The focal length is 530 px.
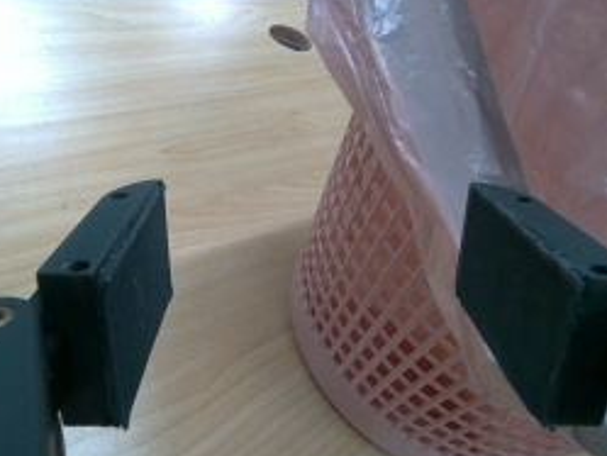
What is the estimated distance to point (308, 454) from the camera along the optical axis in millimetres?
266

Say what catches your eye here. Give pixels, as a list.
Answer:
- pink mesh basket (381, 303)

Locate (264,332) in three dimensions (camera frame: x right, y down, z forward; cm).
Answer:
(-2.3, 6.1, 30.5)

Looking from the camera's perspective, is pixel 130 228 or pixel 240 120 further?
pixel 240 120

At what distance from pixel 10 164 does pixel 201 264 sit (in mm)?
132

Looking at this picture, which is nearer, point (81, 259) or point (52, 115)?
point (81, 259)

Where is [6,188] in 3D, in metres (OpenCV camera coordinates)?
(-0.175, -0.023, 0.303)

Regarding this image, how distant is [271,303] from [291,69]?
0.935ft

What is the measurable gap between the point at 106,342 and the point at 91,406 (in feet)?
0.040

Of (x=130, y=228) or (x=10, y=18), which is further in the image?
(x=10, y=18)

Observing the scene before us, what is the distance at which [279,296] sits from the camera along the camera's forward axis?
328 mm

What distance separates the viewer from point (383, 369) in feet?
0.817

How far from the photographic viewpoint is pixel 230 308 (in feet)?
1.007

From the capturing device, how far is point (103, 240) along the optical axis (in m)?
0.083

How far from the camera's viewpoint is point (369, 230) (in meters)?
0.222

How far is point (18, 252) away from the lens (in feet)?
0.914

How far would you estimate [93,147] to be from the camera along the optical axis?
35.2 centimetres

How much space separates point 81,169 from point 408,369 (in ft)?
0.775
